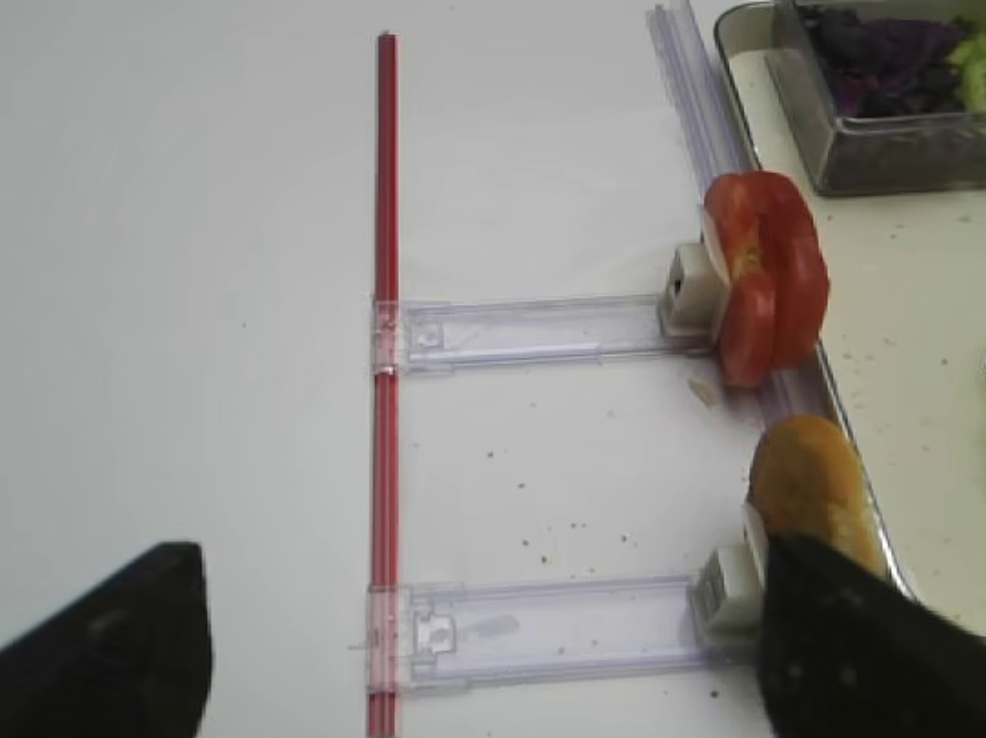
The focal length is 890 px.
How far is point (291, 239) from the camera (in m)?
0.447
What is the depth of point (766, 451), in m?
0.302
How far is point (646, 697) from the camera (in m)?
0.320
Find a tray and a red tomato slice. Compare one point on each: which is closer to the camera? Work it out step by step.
Tray: pixel (941, 271), depth ≈ 42.1 cm
Red tomato slice: pixel (746, 328), depth ≈ 34.8 cm
Comparison: 34.8 < 42.1
Closer to the camera: red tomato slice
